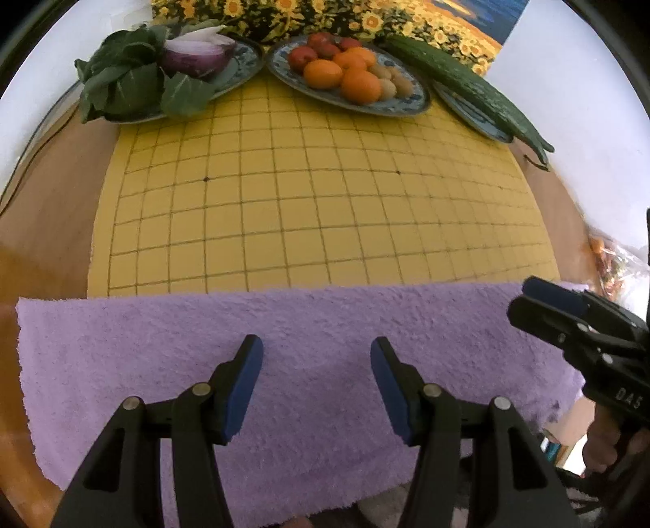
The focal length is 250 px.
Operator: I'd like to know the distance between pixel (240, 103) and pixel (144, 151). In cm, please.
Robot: 9 cm.
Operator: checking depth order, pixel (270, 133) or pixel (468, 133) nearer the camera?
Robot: Pixel (270, 133).
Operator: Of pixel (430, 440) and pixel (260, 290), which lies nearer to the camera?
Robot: Pixel (430, 440).
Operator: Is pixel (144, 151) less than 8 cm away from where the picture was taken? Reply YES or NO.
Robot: NO.
